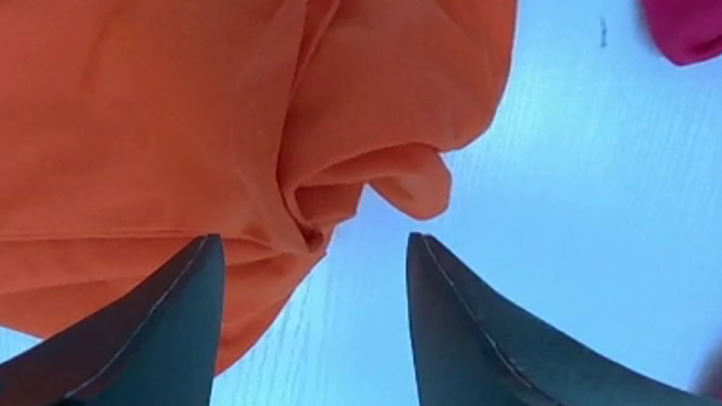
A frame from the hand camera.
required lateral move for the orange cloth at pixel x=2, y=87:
left
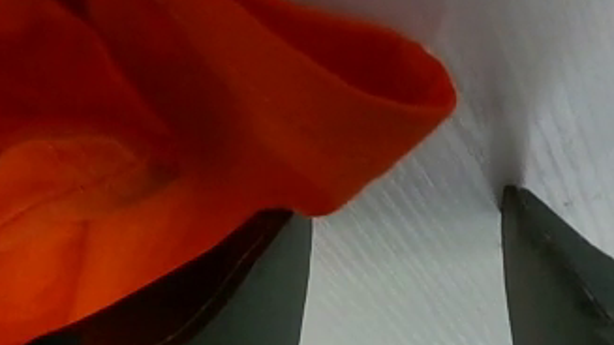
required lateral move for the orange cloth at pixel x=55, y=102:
left
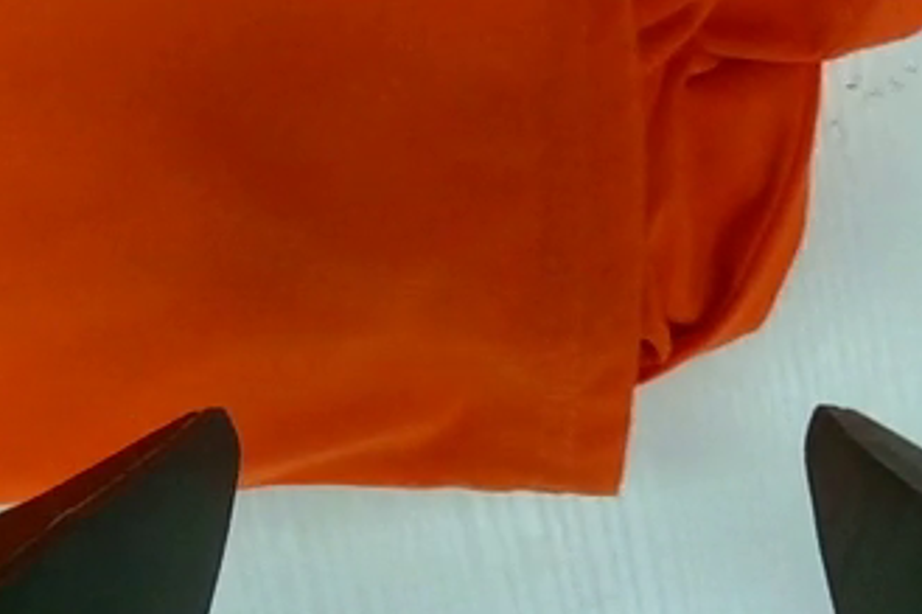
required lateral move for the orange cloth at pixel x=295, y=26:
left
